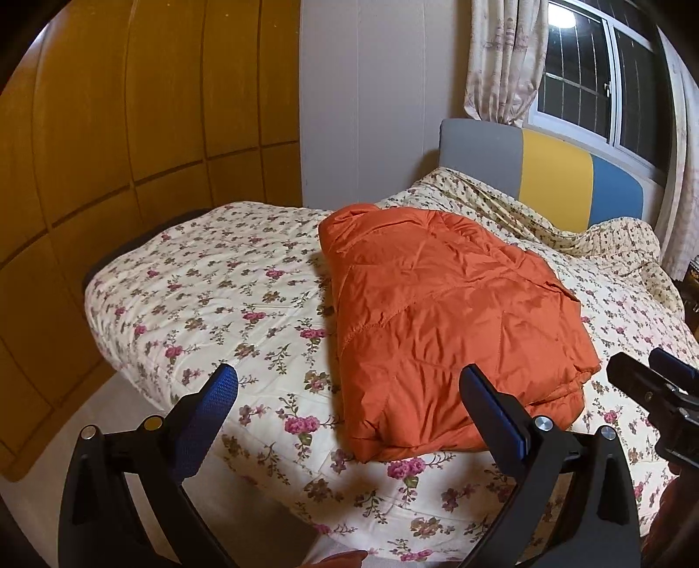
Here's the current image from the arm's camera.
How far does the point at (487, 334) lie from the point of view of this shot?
20.8 centimeters
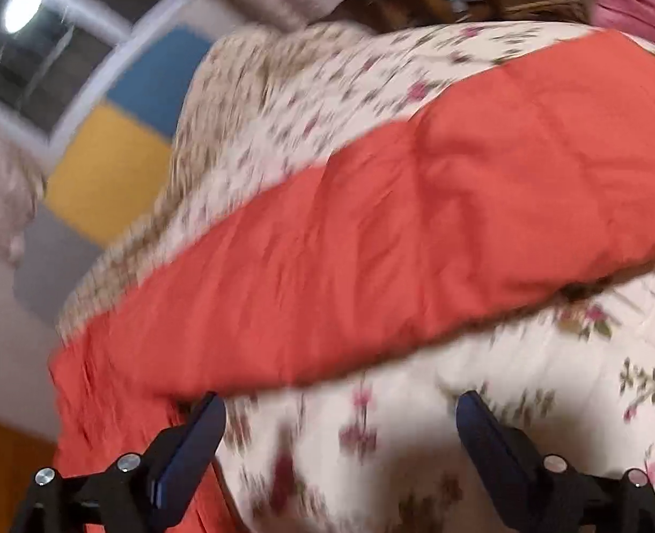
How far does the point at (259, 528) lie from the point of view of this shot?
15.0 centimeters
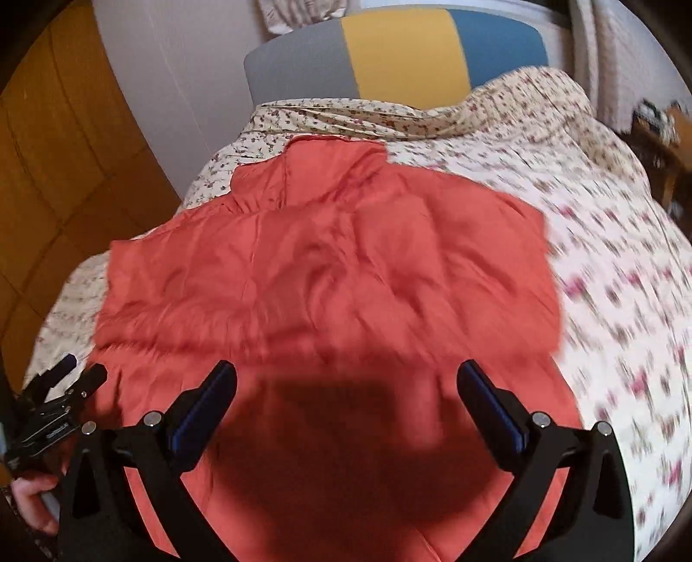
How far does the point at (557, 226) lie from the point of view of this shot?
22.1 centimeters
